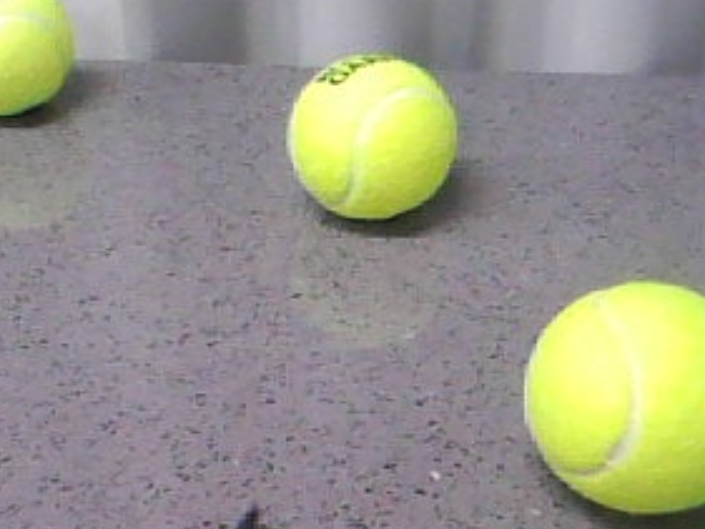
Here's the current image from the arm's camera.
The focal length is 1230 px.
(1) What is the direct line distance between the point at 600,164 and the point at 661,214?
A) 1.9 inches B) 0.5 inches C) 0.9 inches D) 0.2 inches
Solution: A) 1.9 inches
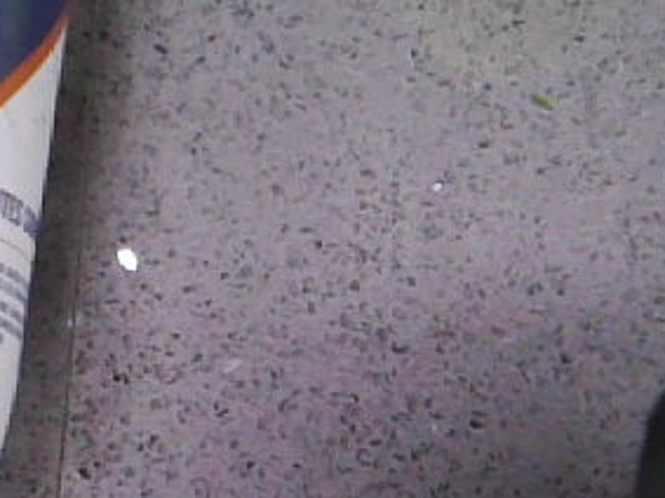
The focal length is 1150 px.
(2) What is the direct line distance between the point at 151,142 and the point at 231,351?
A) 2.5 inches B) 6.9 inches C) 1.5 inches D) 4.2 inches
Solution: A) 2.5 inches
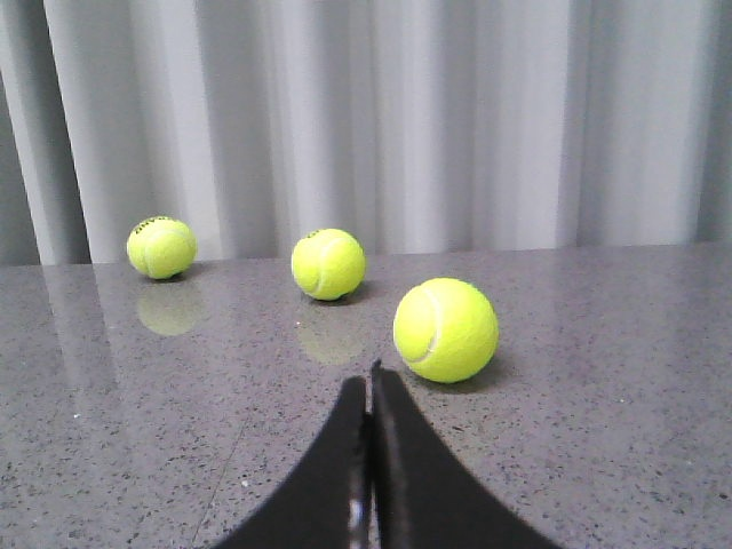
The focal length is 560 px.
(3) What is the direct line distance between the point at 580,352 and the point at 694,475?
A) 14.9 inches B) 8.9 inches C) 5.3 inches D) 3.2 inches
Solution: C) 5.3 inches
